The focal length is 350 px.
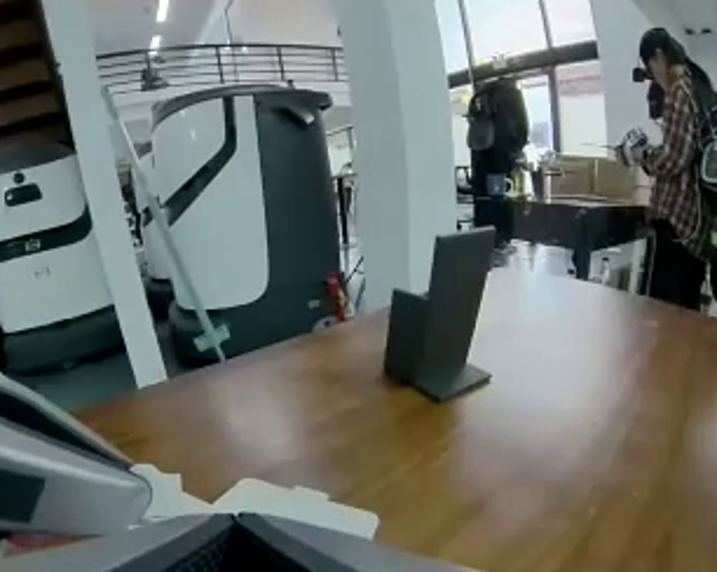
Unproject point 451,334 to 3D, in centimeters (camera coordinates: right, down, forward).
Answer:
(9.8, 4.9, 38.7)

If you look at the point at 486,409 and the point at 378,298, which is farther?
the point at 378,298

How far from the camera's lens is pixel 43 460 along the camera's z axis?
74 mm

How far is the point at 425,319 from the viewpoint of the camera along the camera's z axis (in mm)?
363

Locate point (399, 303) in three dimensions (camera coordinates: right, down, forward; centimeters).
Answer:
(4.3, 1.8, 38.6)

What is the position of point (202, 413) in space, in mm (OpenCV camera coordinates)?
(-156, 132, 324)

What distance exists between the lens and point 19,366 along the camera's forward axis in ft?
3.568

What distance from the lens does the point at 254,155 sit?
1243 mm

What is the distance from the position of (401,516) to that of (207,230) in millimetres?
1198

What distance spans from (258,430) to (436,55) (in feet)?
3.870

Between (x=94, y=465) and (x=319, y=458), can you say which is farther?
(x=319, y=458)

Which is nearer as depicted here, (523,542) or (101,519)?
(101,519)

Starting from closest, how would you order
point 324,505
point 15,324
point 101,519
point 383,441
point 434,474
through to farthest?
point 101,519 < point 324,505 < point 434,474 < point 383,441 < point 15,324

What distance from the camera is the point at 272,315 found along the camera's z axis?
136.3 centimetres

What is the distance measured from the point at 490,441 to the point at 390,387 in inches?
4.76

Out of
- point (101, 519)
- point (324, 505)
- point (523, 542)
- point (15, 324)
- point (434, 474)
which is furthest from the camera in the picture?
point (15, 324)

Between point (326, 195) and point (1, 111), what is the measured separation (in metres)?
2.228

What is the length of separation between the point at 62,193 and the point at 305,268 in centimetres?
113.1

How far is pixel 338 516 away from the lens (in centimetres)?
17.0

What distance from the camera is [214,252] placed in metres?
1.229

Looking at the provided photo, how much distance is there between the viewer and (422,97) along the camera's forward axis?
3.444 feet

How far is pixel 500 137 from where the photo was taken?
310.0 cm

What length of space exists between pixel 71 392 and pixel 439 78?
173.5 centimetres
